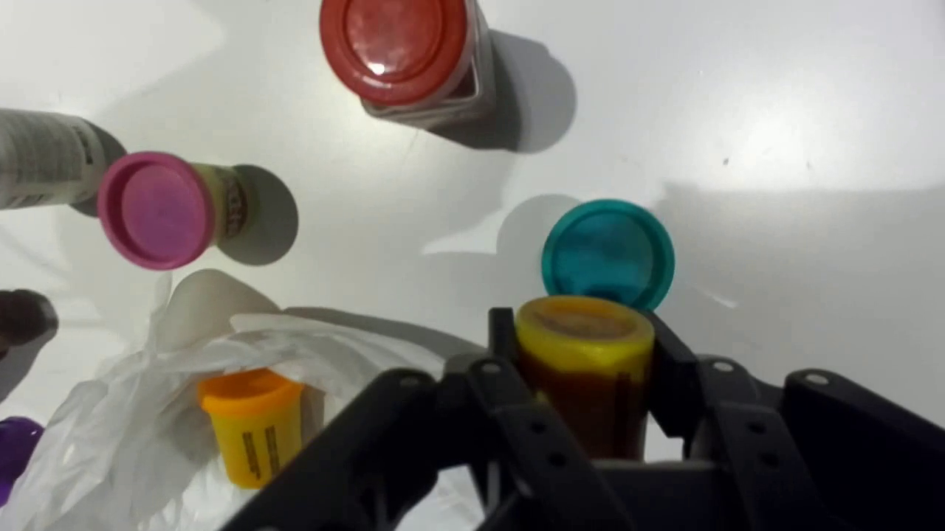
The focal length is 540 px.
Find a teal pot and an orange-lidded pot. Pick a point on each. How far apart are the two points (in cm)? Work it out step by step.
Teal pot: at (608, 246), depth ≈ 21.2 cm
Orange-lidded pot: at (255, 445), depth ≈ 26.4 cm
Offset across the image ≈ 18.6 cm
Depth offset = 26.4 - 21.2 = 5.2 cm
Straight-line distance = √(offset across the image² + depth offset²) = √(18.6² + 5.2²) = 19.3 cm
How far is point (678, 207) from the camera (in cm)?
25.5
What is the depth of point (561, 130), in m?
0.254
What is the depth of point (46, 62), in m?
0.282
